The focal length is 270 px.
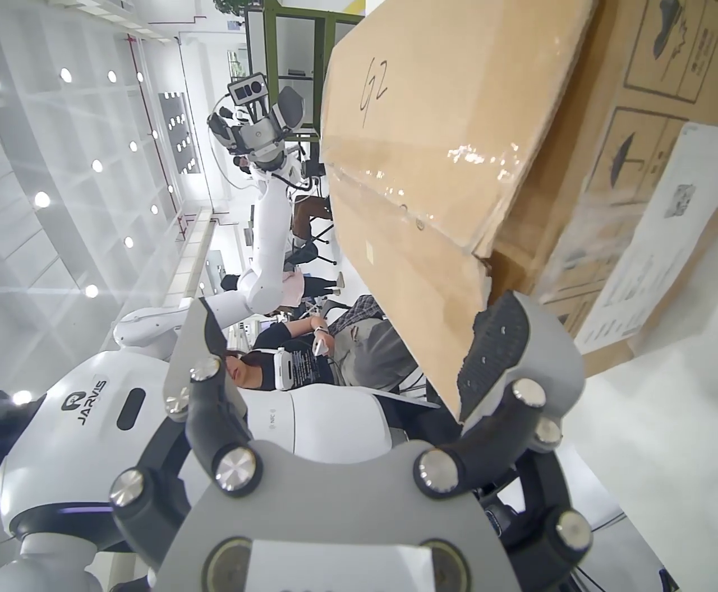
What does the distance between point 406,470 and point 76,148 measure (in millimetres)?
5855

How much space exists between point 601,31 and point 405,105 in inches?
4.04

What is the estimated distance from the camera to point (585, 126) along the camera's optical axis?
75 mm

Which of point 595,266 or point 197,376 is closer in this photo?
point 197,376

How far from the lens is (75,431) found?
0.333m

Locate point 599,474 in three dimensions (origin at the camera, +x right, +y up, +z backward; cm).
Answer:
(23.7, -17.8, -22.9)

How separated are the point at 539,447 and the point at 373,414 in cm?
51.8

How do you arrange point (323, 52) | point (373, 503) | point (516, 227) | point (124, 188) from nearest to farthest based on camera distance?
point (373, 503) → point (516, 227) → point (323, 52) → point (124, 188)

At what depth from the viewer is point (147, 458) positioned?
6.9cm

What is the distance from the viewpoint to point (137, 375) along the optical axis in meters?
0.431

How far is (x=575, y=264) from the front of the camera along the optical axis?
0.104 metres

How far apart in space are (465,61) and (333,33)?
190.4 centimetres

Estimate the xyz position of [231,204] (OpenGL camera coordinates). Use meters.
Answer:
(-2.879, 1.992, -6.337)

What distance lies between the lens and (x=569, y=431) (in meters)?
0.260

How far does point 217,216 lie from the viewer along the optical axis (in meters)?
6.327

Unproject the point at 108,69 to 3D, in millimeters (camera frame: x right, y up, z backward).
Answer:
(-4275, 3845, -4197)

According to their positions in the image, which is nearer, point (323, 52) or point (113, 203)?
point (323, 52)

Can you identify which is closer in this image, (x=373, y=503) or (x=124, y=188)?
(x=373, y=503)

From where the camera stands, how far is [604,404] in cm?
22.1

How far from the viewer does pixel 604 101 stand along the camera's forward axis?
69 millimetres

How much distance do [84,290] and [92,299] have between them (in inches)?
7.00

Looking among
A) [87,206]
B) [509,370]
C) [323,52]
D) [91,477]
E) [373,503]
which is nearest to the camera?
[373,503]

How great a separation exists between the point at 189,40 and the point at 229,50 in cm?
75.4
